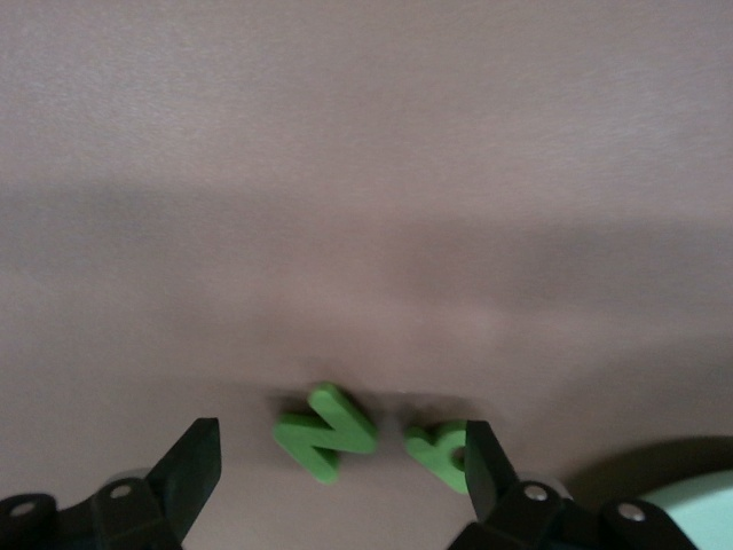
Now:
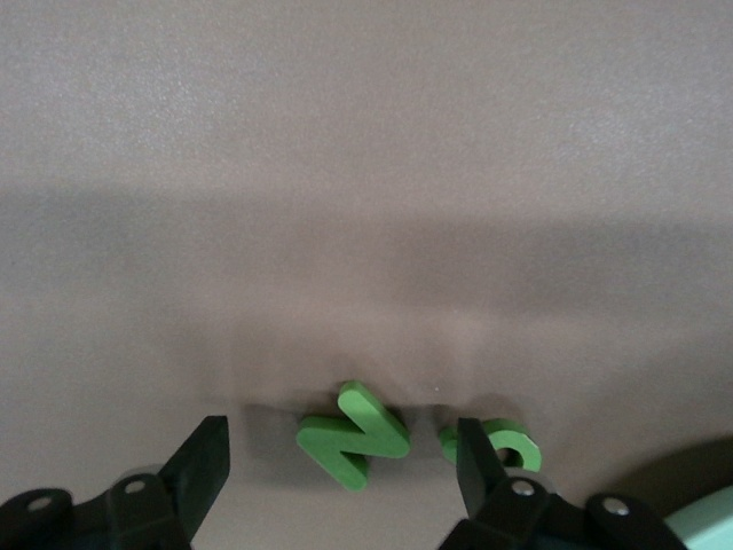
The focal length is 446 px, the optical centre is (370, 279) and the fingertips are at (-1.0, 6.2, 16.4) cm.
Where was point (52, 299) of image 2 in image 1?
[54, 286]
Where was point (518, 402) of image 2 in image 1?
[479, 402]
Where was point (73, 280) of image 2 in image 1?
[76, 267]
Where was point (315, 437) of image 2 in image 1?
[289, 432]
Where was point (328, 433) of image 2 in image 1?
[300, 429]
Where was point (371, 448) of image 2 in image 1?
[340, 444]
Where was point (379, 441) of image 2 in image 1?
[348, 438]
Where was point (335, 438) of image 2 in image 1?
[307, 434]
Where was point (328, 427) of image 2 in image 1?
[300, 424]
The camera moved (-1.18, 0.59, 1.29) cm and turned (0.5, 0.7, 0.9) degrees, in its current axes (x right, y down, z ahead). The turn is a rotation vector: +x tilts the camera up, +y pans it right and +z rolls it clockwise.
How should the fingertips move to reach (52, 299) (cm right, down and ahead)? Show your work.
Match in image 1: (54, 286)
Lens distortion: small
Without the rotation = (54, 286) rotated by (-0.5, -0.7, -0.9) degrees = (46, 295)
Disparity in x = 46 - 52 = -6 px, too small to triangulate
Estimated depth ≈ 15.2 cm
Right of the camera ≈ -11.0 cm
Down from the camera ≈ 0.7 cm
Offset = (right, down, depth) - fingertips = (-11.0, 0.7, 15.2) - (-1.0, 6.2, 16.4) = (-10.0, -5.5, -1.2) cm
Between the fingers? no
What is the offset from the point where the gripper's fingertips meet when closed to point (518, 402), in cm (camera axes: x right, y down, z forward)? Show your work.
Match in image 1: (479, 402)
Lens distortion: small
Without the rotation = (479, 402) rotated by (-0.5, -0.7, -0.9) degrees = (475, 404)
Disparity in x = 475 - 518 = -43 px
Pixels from centre = 475 - 370 = 105 px
Depth = (focal length × move right - pixels from centre × move ahead) / disparity = (446 × (-1.18) - 105 × 1.29) / (-43) = (-526.28 - 135.45) / (-43) = -661.73 / (-43) = 15.4 cm
Right of the camera = (x - centre x) × depth / focal length = (518 - 370) × 15.4 / 446 = 5.1 cm
Down from the camera = (y - centre y) × depth / focal length = (402 - 279) × 15.4 / 446 = 4.2 cm
Offset = (right, down, depth) - fingertips = (5.1, 4.2, 15.4) - (-1.0, 6.2, 16.4) = (6.1, -2.0, -1.0) cm
Between the fingers? no
